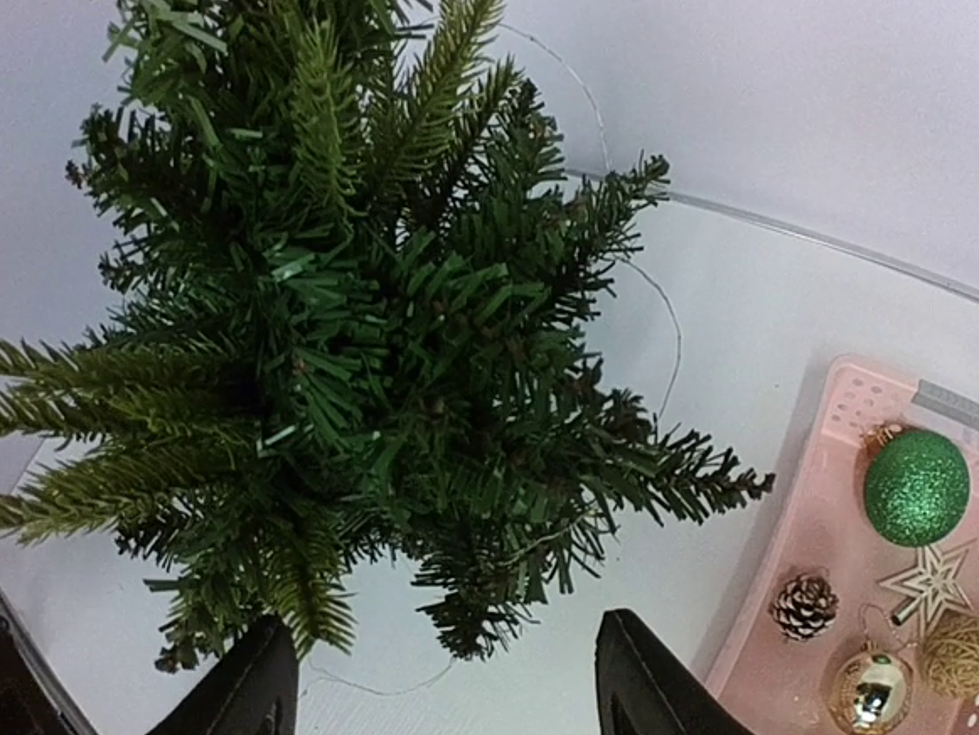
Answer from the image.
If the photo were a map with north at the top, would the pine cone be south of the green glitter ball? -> yes
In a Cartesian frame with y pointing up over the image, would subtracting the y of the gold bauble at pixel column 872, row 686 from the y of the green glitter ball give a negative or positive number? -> positive
